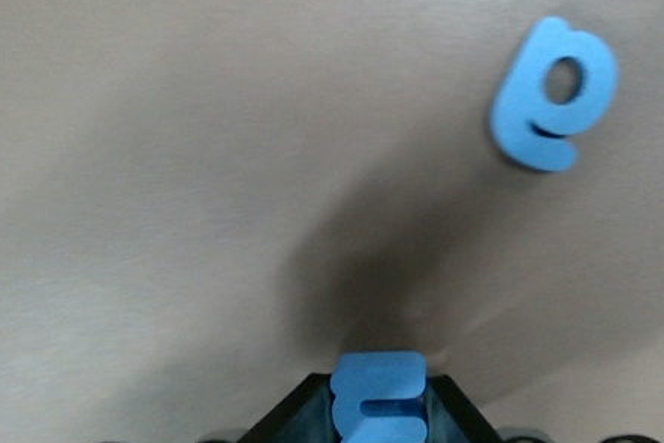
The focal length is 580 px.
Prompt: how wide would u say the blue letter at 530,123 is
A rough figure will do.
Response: 2 centimeters

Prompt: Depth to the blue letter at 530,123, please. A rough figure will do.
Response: 14 centimeters

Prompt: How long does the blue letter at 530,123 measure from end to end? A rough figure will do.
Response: 3 centimeters

